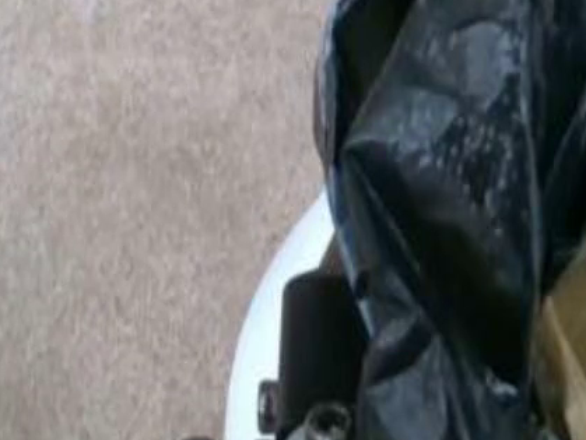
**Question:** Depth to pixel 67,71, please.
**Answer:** ~22.7 in

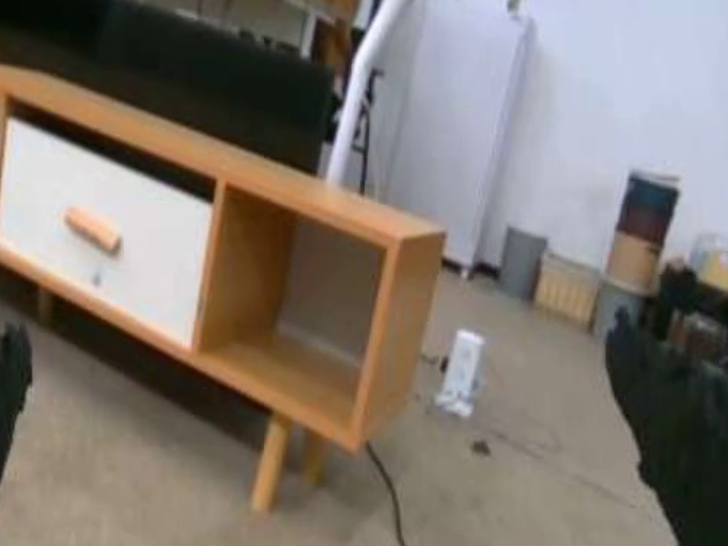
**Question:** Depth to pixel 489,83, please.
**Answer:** ~152.1 in

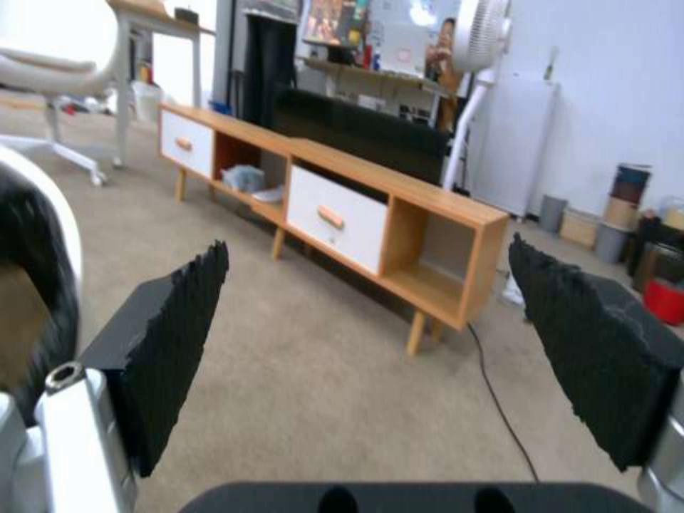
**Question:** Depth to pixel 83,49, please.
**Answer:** ~68.1 in

